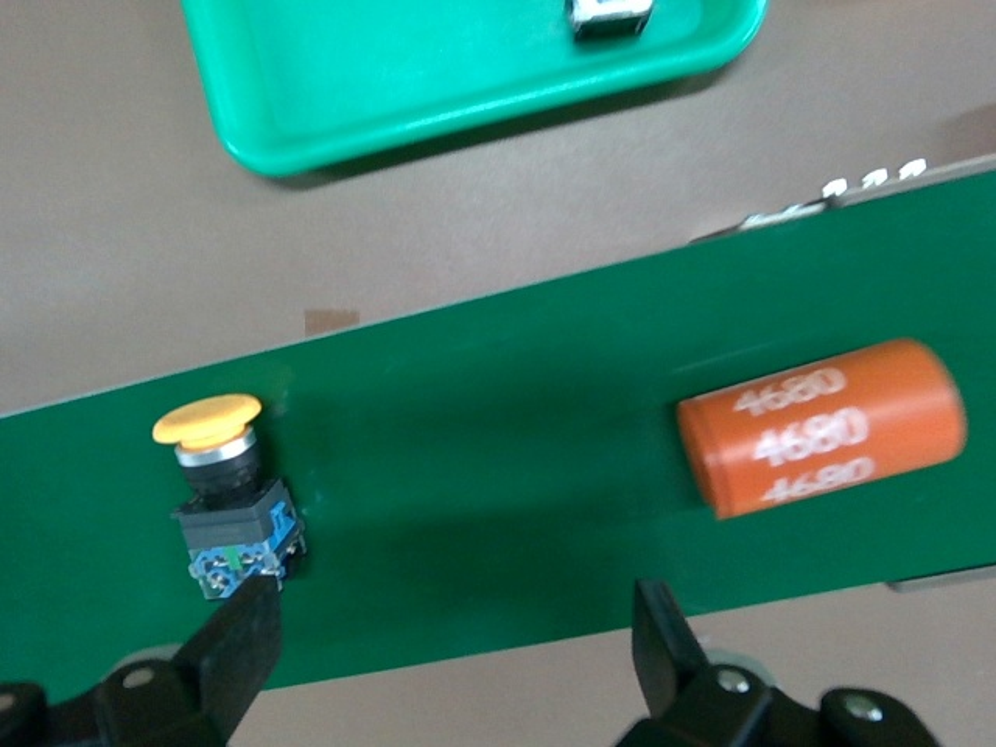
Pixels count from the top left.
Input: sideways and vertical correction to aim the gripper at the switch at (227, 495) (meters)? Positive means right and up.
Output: -0.10, +0.00
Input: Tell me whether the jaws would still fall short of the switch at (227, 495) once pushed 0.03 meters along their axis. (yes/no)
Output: Yes
